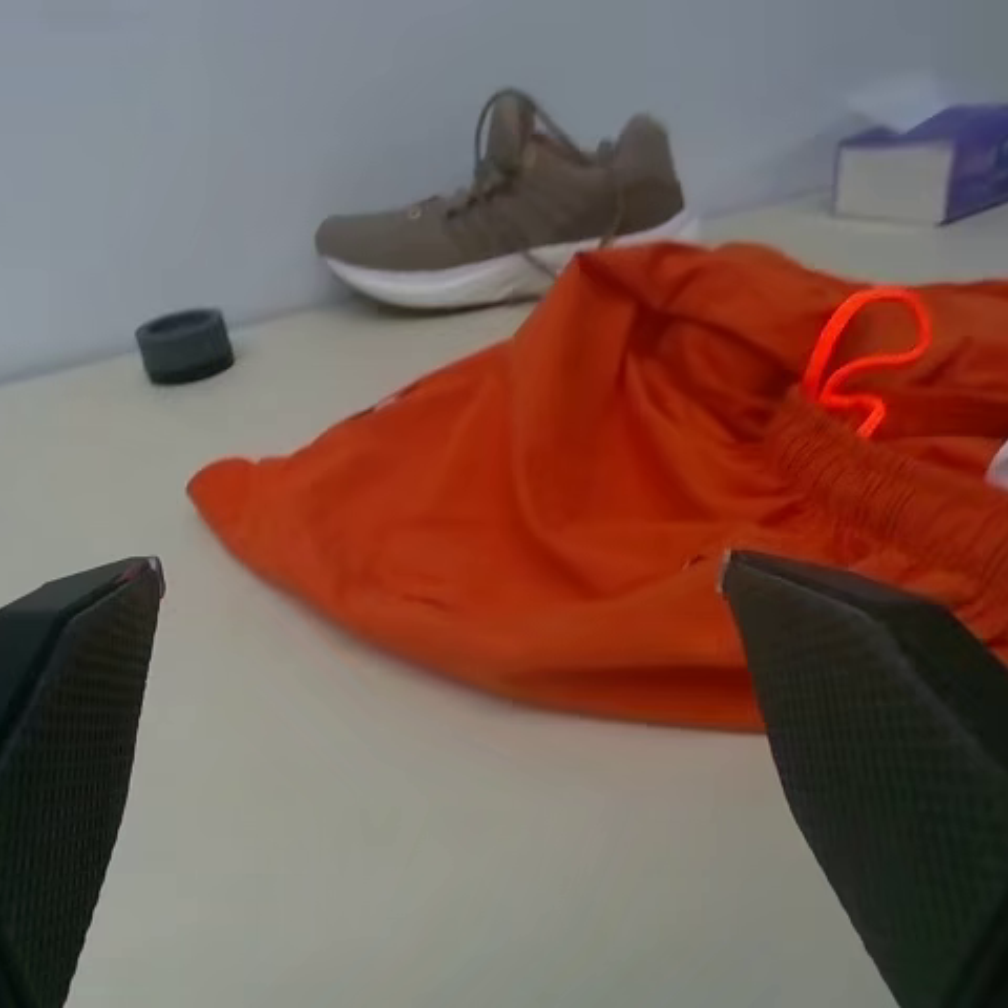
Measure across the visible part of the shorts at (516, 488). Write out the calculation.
Actual size ≈ 30.0 cm
Endpoints: (190, 488), (996, 488)
Apparent size = 996 - 190 = 806 px
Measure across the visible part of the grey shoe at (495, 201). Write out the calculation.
Actual size ≈ 24.7 cm
Endpoints: (326, 265), (666, 138)
Apparent size = sqrt((666 - 326)^2 + (265 - 138)^2) = 363 px
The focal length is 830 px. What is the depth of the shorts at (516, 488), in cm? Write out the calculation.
Distance = focal length * actual size / apparent size = 830 * 30.0 / 806 = 30.9 cm
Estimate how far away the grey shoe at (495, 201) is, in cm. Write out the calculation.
Distance = focal length * actual size / apparent size = 830 * 24.7 / 363 = 56.5 cm
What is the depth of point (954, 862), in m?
0.064
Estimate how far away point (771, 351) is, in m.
0.308
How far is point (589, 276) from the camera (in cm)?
32.8
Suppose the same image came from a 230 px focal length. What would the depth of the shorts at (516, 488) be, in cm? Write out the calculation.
Distance = focal length * actual size / apparent size = 230 * 30.0 / 806 = 8.6 cm
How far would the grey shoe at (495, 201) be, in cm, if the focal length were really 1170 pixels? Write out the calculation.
Distance = focal length * actual size / apparent size = 1170 * 24.7 / 363 = 79.6 cm
